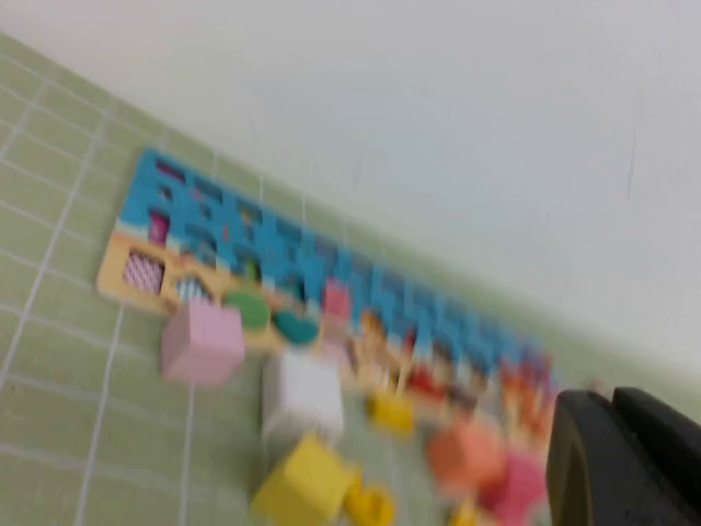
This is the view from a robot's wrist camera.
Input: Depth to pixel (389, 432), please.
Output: approx. 44.5 cm
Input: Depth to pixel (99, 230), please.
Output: approx. 43.7 cm
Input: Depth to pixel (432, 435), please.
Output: approx. 48.1 cm
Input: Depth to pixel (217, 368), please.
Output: approx. 38.3 cm
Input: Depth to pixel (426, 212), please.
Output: approx. 71.4 cm
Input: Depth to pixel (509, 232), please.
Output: approx. 74.5 cm
